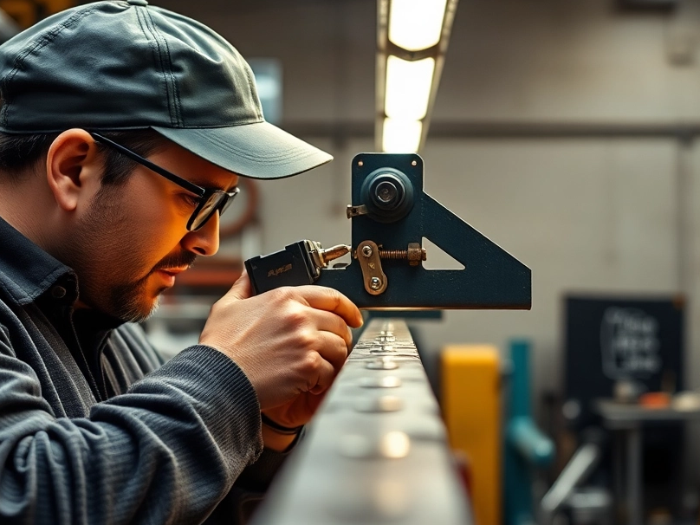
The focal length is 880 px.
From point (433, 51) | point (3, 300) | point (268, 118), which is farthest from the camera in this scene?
point (268, 118)

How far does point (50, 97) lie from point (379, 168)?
14.1 inches

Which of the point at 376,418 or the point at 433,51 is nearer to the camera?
the point at 376,418

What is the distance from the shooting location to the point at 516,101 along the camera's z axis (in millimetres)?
5911

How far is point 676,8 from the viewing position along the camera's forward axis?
19.3 ft

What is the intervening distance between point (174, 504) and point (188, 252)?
0.39m

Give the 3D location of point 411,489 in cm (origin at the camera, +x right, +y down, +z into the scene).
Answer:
(3, 11, 42)

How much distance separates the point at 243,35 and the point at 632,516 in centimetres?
390

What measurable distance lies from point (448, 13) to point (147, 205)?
24.7 inches

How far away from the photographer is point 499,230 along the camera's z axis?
5.85 meters

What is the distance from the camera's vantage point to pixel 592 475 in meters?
5.23

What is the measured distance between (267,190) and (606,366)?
2464mm

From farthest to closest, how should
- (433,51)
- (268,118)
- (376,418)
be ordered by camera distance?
(268,118) > (433,51) > (376,418)

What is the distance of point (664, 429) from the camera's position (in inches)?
211

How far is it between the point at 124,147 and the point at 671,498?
5356mm

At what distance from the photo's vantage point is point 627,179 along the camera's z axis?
19.2ft

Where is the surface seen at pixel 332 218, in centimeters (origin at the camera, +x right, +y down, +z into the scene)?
(-12, -29, 590)

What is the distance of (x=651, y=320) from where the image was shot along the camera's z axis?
5354 millimetres

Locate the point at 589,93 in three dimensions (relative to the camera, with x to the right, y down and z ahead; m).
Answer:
(1.63, -1.14, 5.90)

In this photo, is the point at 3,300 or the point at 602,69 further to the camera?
the point at 602,69

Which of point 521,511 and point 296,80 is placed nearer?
point 521,511

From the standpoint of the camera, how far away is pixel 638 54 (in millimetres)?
5911

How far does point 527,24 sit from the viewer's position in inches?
233
